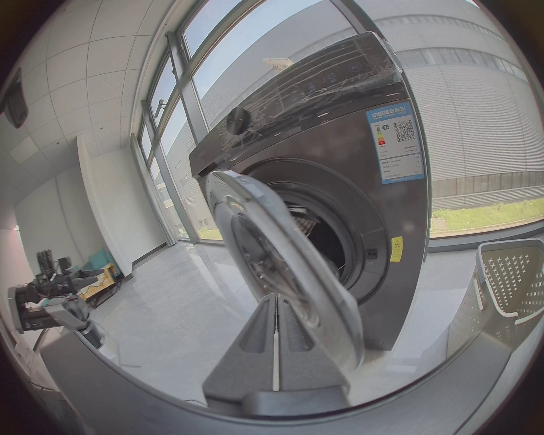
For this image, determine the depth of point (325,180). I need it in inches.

Somewhere near 9.5 in.

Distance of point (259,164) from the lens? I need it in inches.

Looks like 11.7 in.

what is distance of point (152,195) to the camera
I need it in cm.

I'd estimate 276.2 cm.

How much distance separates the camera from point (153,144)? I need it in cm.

The camera is 192.7 cm from point (153,144).

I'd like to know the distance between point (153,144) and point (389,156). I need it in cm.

About 305.3 cm.

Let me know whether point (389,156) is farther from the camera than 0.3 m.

no

